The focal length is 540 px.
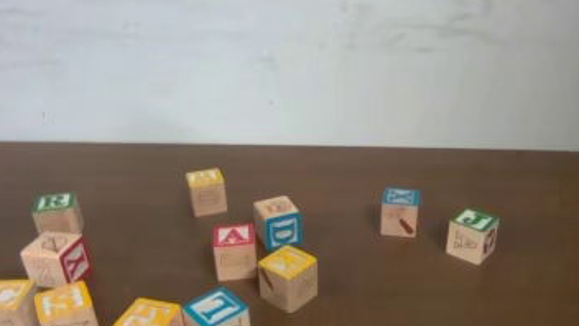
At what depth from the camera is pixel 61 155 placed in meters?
0.642

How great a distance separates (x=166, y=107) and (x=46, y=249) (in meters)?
0.277

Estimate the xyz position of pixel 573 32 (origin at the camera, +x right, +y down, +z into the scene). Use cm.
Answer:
(30.8, -14.3, 55.8)

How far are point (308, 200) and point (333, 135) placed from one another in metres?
0.141

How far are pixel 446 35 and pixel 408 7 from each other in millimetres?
51

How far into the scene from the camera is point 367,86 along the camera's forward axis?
0.609 metres

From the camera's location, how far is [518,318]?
1.143ft

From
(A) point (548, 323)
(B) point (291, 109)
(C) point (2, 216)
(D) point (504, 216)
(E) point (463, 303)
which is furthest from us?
(B) point (291, 109)

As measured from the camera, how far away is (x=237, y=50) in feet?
1.993

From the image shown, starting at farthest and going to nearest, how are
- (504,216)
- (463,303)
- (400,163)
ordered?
(400,163) > (504,216) > (463,303)

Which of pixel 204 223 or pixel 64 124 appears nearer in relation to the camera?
pixel 204 223

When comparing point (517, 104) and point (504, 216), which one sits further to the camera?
point (517, 104)

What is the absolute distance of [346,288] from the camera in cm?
39.1

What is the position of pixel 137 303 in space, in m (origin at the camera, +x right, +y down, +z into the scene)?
(-0.094, 0.088, 0.341)

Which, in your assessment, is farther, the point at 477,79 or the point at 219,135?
the point at 219,135

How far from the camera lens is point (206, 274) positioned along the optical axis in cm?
41.7

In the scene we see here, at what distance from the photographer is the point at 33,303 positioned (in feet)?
1.199

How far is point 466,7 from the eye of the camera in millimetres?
561

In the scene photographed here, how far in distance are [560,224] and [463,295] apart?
0.151 metres

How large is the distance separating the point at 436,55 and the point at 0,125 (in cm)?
51.4

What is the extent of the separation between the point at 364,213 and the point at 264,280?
149 mm

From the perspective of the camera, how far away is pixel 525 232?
449 mm

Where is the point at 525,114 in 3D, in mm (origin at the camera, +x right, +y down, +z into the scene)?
(276, -58, 602)
